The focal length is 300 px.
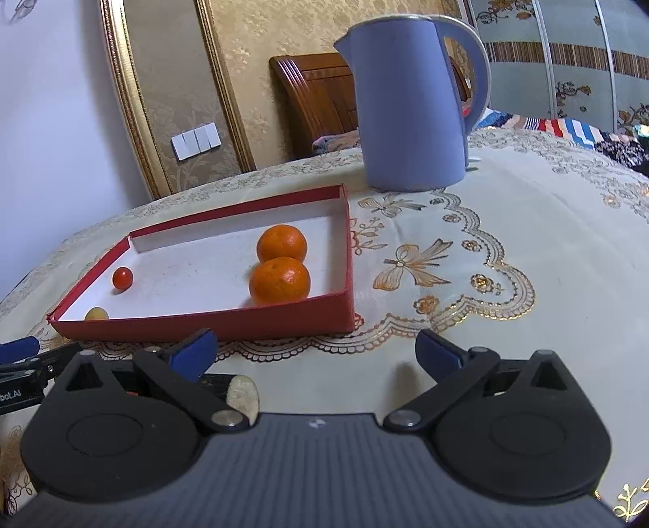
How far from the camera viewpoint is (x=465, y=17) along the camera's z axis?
2.15 meters

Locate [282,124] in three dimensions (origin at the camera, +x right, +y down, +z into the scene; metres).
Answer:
(-0.143, -0.572, 1.211)

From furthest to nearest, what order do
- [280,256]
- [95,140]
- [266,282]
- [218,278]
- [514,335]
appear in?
[95,140] → [218,278] → [280,256] → [266,282] → [514,335]

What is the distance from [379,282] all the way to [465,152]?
0.885 feet

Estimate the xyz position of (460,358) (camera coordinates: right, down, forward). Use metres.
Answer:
(0.047, 0.033, 0.088)

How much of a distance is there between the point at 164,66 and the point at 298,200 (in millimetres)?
903

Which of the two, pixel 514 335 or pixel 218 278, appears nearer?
pixel 514 335

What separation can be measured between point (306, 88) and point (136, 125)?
2.289ft

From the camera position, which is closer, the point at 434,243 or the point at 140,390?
the point at 140,390

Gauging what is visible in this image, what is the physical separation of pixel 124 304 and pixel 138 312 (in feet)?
0.13

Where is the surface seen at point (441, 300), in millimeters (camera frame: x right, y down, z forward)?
(85, 29, 191)

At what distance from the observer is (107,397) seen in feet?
0.18

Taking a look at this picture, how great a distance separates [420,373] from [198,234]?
1.047 ft

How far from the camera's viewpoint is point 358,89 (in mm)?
356

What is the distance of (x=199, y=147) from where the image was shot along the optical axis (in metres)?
0.97

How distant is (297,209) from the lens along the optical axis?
34.4 centimetres

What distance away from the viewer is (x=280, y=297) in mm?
202

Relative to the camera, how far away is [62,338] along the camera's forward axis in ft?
0.82

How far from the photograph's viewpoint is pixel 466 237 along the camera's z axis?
0.803ft

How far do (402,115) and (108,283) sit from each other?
0.43 metres

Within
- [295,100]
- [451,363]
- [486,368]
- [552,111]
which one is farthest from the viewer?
[552,111]

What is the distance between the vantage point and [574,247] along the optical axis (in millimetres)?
192

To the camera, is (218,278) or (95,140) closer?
(218,278)
